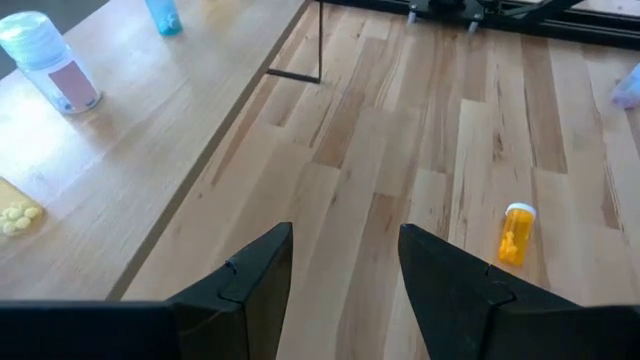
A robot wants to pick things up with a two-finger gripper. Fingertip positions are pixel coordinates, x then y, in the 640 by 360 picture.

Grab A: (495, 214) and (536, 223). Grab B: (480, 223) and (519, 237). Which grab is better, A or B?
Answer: A

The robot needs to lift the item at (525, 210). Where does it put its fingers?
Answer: [[491, 218], [544, 231]]

